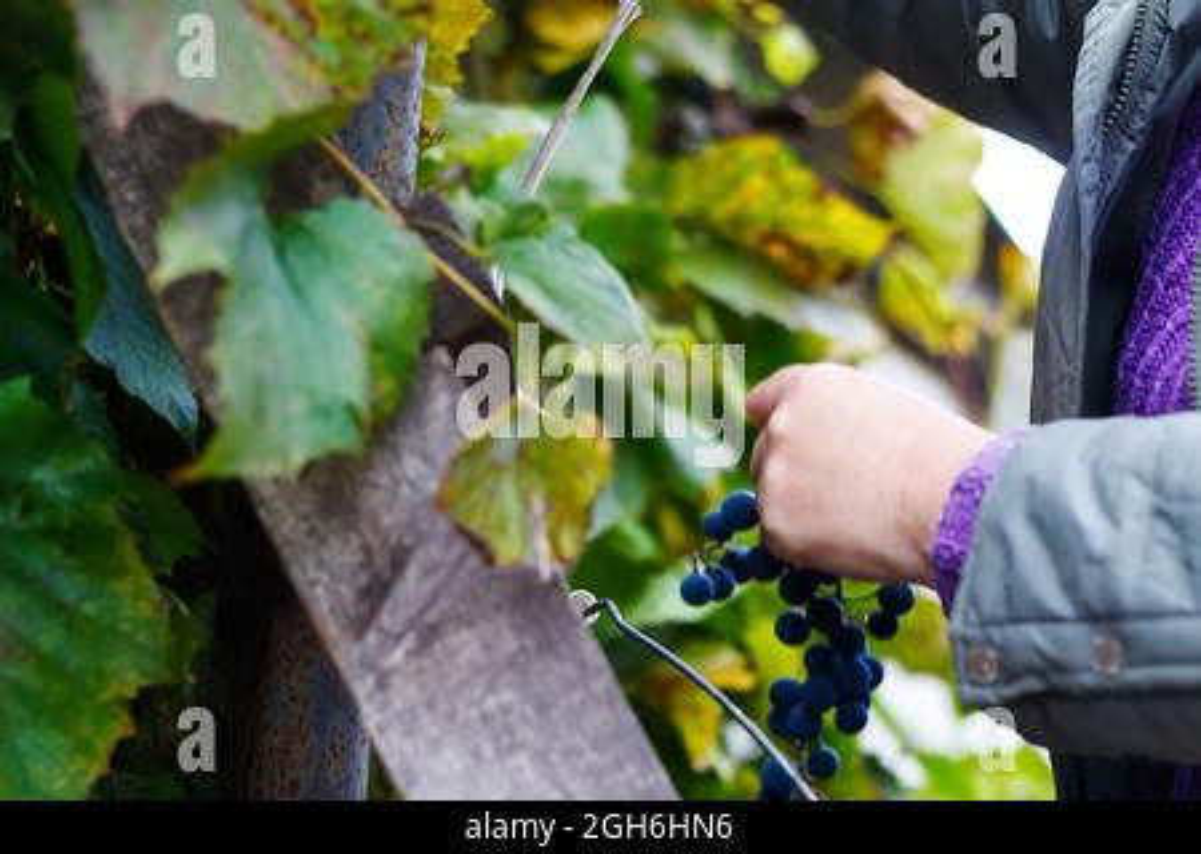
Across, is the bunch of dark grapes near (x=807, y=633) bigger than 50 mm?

yes

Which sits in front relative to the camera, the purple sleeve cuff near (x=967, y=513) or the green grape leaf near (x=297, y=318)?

the green grape leaf

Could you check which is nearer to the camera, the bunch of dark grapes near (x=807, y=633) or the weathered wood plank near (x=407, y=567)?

the weathered wood plank

